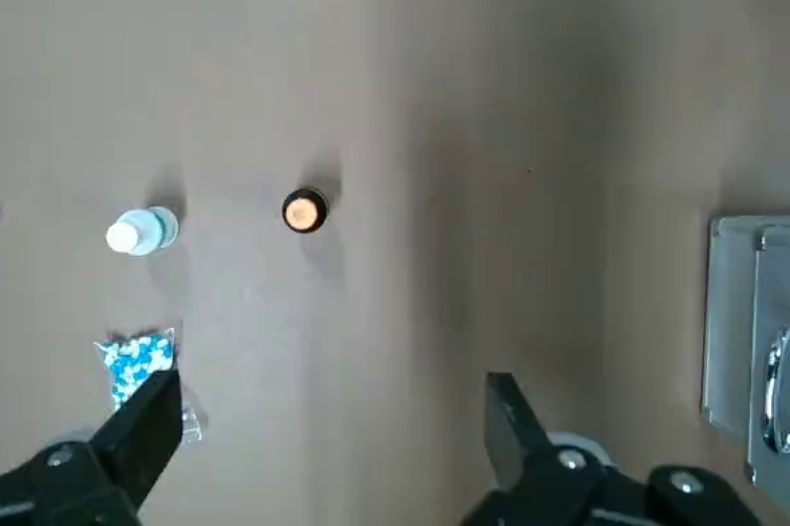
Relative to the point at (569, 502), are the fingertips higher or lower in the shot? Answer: higher
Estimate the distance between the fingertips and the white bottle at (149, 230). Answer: 0.413 metres
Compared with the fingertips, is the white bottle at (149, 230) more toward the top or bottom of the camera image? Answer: top
